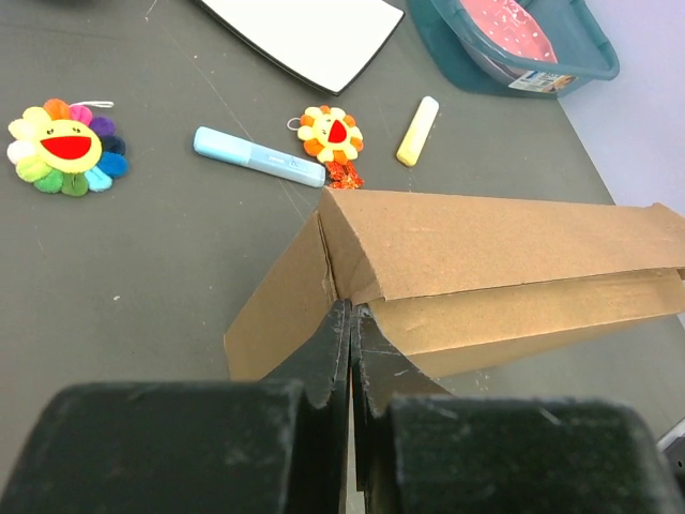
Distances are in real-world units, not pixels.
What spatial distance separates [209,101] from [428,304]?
309mm

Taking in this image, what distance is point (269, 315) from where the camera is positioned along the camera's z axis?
0.22 m

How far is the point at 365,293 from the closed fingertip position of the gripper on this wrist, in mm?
12

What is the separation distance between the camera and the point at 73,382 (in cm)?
25.7

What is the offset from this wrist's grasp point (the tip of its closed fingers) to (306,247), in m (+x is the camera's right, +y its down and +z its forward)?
(-0.018, -0.023, 0.025)

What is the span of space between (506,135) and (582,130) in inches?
9.45

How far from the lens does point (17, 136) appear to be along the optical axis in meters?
0.28

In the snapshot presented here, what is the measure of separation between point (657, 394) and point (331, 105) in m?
0.53

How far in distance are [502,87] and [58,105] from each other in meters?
0.55

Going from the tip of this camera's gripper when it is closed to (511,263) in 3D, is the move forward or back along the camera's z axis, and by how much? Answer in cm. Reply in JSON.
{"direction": "forward", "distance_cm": 1.9}

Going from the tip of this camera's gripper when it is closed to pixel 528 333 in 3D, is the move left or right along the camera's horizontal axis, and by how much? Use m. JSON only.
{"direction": "right", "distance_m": 0.080}

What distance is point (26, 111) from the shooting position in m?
0.29

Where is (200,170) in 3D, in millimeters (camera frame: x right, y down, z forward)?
(-124, -73, 351)

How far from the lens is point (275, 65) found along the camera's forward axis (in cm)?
43.5

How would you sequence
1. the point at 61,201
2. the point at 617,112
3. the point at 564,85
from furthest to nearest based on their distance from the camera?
the point at 617,112
the point at 564,85
the point at 61,201

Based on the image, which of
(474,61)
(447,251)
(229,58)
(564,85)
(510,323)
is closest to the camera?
(447,251)

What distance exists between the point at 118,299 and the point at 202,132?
0.492ft

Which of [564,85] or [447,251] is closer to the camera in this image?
[447,251]

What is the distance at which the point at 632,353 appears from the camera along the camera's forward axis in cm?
52.4

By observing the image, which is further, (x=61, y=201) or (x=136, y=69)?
(x=136, y=69)

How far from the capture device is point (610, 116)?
27.35 inches

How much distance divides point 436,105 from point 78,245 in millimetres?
416

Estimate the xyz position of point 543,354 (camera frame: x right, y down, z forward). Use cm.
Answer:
(21.1, 10.5, 45.0)

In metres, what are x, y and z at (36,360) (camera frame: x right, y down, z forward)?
(-0.190, 0.063, 0.253)

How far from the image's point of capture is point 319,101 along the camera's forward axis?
0.44m

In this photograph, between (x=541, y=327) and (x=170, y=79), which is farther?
(x=170, y=79)

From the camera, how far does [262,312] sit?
0.747 feet
